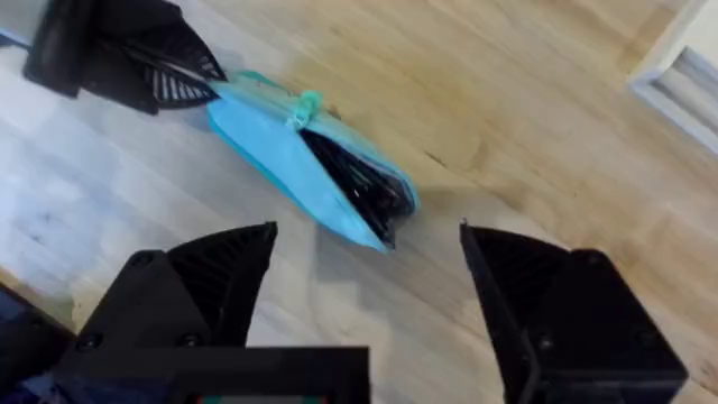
Of the surface at (281, 168) and the surface at (447, 309), which has the smaller depth?
Answer: the surface at (281, 168)
What's the camera depth reading for the surface at (21, 294)? No need to be exact. Write numbers in words.
Answer: eighteen inches
What's the z-distance of the surface at (298, 343) from the camera? No need to be exact. Write numbers in words.
Answer: eighteen inches
What's the z-distance of the surface at (53, 228) from the camera? No need to be exact. Write numbers in words.
Answer: eighteen inches
Compute the depth of the surface at (346, 134) in camera coordinates. No need to be exact. Write numbers in words.
Answer: fourteen inches
depth from camera for the surface at (331, 304)
No need to be exact. Write numbers in words.
Answer: eighteen inches
